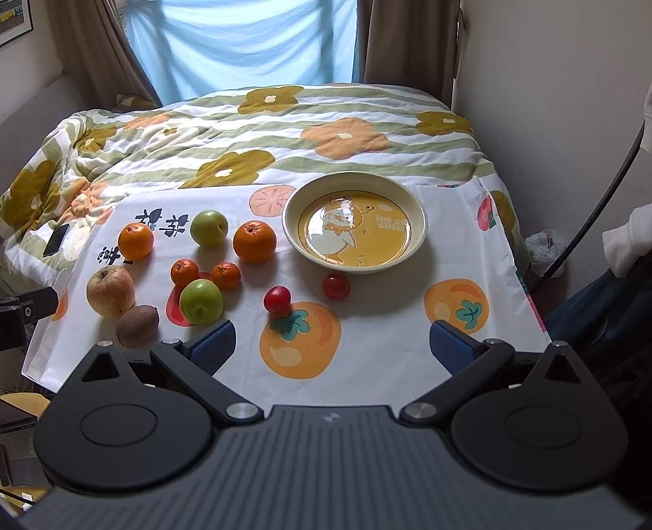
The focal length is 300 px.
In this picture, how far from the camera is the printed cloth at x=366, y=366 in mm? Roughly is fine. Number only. 305
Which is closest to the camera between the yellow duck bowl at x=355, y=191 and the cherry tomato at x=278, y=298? cherry tomato
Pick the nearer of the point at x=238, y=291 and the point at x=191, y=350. point at x=191, y=350
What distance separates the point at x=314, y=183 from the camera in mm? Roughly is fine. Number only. 459
